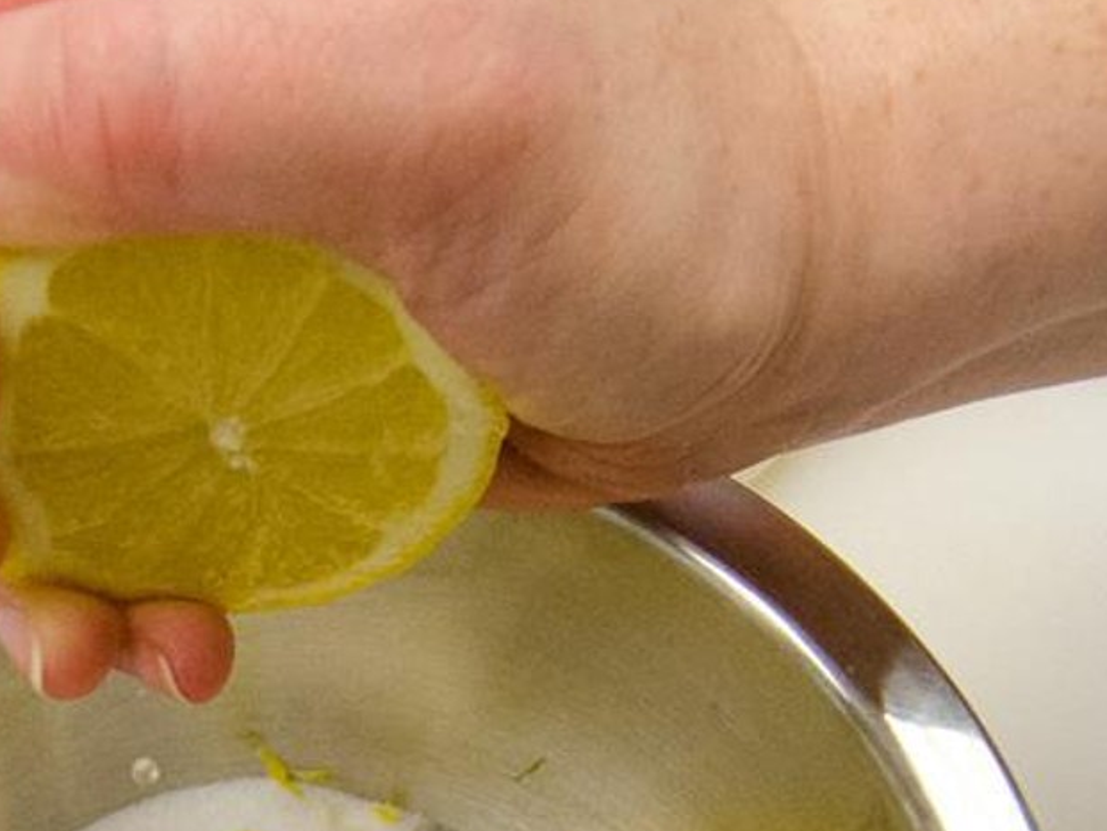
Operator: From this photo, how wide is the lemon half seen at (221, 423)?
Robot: 2.4 inches.
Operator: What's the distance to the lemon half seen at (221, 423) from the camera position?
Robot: 16.4 inches.
